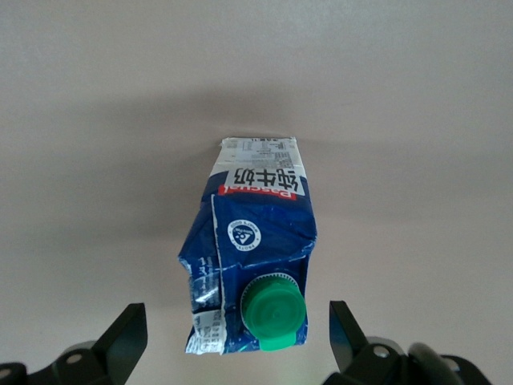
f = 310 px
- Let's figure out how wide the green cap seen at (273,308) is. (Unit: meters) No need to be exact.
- The green cap seen at (273,308): about 0.03 m.
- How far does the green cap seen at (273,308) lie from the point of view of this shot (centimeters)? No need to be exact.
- It's roughly 15 cm from the lens.
